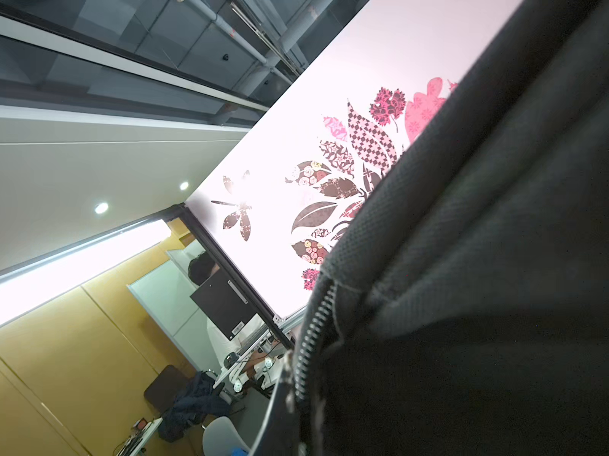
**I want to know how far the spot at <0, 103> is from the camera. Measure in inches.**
51.8

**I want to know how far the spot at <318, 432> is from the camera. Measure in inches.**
2.8

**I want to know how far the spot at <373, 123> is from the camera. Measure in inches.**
25.6

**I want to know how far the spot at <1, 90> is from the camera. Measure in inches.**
54.2

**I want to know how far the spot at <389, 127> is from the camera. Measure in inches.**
25.5

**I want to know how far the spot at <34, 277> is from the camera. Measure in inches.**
16.6

